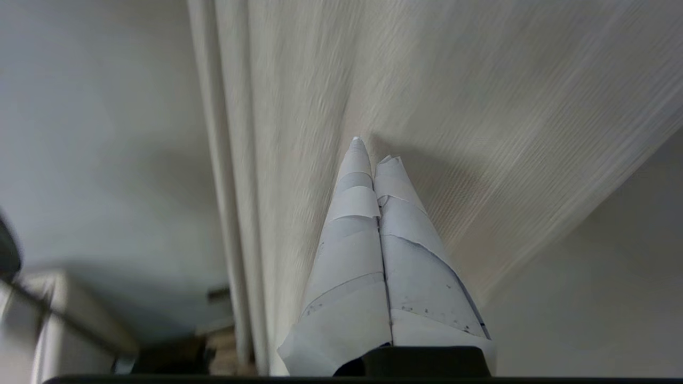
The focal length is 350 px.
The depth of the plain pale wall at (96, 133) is 549 millimeters.
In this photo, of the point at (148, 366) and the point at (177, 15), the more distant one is the point at (148, 366).
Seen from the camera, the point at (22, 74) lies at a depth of 456 millimeters.
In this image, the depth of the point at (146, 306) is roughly 1004 millimeters.
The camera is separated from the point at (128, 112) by 541 millimeters.
